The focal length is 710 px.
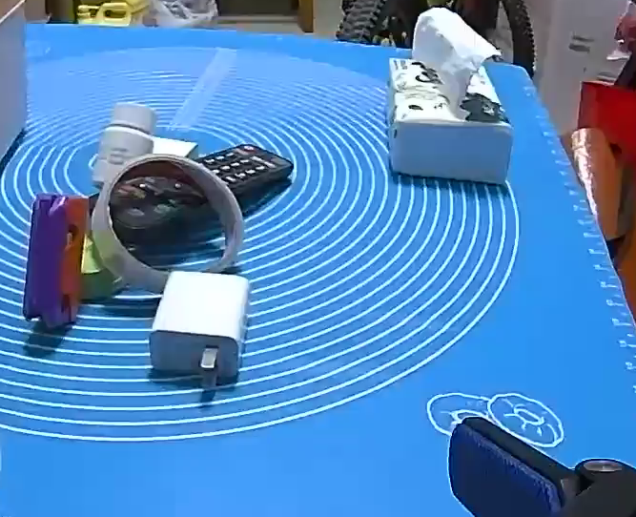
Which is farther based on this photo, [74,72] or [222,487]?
[74,72]

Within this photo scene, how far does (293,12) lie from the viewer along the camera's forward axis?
96.09 inches

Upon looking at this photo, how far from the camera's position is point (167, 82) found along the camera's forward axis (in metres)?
0.670

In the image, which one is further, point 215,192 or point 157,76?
point 157,76

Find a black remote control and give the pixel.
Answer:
[241, 166]

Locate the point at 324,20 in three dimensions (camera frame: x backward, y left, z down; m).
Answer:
(-2.384, -0.035, -0.826)

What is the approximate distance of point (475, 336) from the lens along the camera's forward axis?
39.1cm

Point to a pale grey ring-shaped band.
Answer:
(166, 222)

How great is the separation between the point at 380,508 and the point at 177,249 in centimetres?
21.7

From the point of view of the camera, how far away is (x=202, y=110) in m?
0.618

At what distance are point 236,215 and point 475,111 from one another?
215 millimetres

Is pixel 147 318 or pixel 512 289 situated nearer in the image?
pixel 147 318

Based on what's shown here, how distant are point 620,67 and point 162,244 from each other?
4.366 ft

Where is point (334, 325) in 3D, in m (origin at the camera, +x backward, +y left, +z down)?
(-0.391, -0.009, 0.037)

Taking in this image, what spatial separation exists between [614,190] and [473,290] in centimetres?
49.2

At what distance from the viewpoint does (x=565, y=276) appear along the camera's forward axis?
1.469ft

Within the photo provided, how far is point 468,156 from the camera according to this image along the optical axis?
52.6 centimetres

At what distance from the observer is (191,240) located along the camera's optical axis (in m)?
0.446

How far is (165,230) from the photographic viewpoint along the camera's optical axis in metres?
0.412
